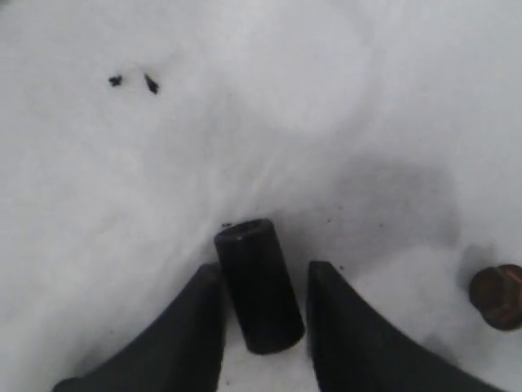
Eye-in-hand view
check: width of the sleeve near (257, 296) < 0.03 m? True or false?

True.

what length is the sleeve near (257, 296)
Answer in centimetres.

Roughly 3.7 cm.

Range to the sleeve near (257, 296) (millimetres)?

Roughly 112 mm.

